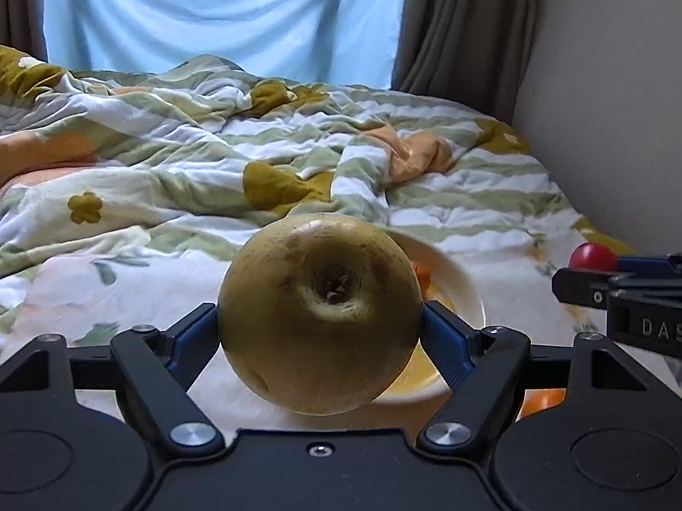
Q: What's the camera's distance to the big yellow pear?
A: Roughly 11.5 cm.
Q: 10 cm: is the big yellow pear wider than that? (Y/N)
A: N
